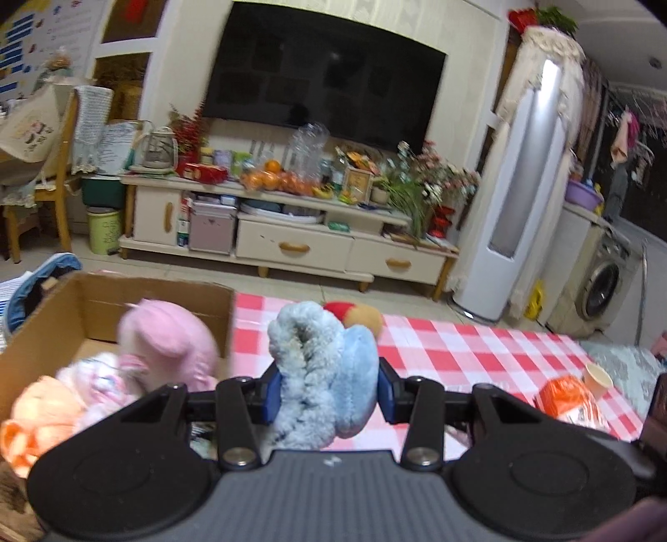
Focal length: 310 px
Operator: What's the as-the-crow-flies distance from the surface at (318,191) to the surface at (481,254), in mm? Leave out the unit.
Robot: 865
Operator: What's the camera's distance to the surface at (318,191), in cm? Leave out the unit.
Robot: 131.5
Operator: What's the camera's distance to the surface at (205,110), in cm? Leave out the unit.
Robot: 121.9
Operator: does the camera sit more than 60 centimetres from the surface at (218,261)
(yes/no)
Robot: Yes
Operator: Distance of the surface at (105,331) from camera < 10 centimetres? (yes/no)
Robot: No
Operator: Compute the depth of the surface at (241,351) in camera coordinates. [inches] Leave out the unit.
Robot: 14.7
